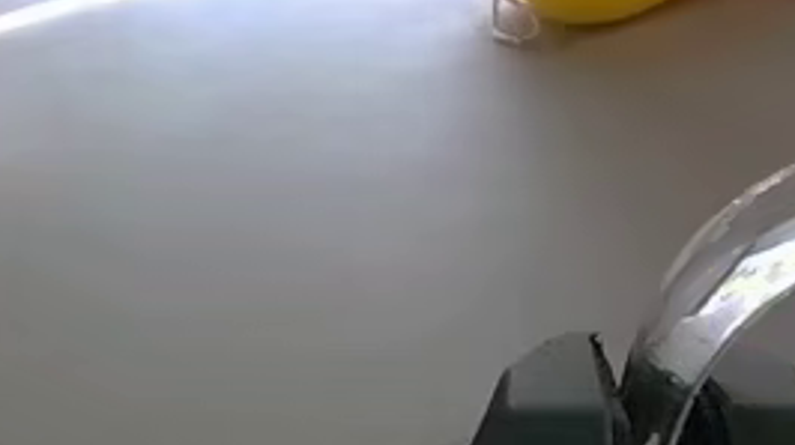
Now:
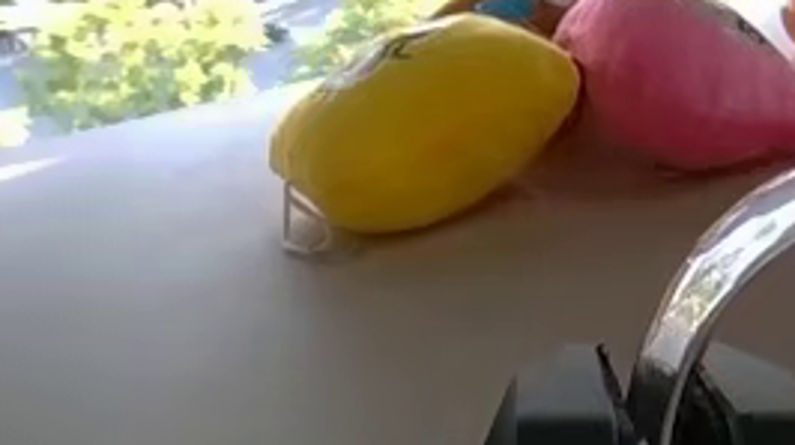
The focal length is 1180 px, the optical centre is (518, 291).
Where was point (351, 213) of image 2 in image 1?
[560, 7]
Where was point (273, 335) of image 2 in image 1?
[502, 123]
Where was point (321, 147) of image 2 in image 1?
out of view
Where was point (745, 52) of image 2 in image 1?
out of view
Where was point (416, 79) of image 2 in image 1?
out of view
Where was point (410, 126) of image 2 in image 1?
out of view
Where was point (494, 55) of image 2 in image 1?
out of view
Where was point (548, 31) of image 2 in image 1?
out of view
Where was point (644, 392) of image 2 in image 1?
on the gripper
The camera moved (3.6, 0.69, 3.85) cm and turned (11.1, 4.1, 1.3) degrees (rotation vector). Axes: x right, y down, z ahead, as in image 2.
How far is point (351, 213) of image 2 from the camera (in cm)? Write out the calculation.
In image 1: (560, 7)
Lens distortion: small
Without the rotation = (560, 7) rotated by (-11.1, -4.1, -1.3) degrees = (472, 241)
Disparity in x = 472 − 351 = 121 px
Pixels from centre = 472 − 518 = -46 px
Depth = (focal length × move right − pixels from centre × move ahead) ÷ disparity = (1180 × 3.6 − (-46) × 3.85) ÷ 121 = (4248 − (-177.1)) ÷ 121 = 4425.1 ÷ 121 = 36.6 cm
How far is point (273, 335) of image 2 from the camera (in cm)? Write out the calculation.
In image 1: (502, 123)
Lens distortion: small
Without the rotation = (502, 123) rotated by (-11.1, -4.1, -1.3) degrees = (416, 354)
Disparity in x = 416 − 273 = 143 px
Pixels from centre = 416 − 518 = -102 px
Depth = (focal length × move right − pixels from centre × move ahead) ÷ disparity = (1180 × 3.6 − (-102) × 3.85) ÷ 143 = (4248 − (-392.7)) ÷ 143 = 4640.7 ÷ 143 = 32.5 cm
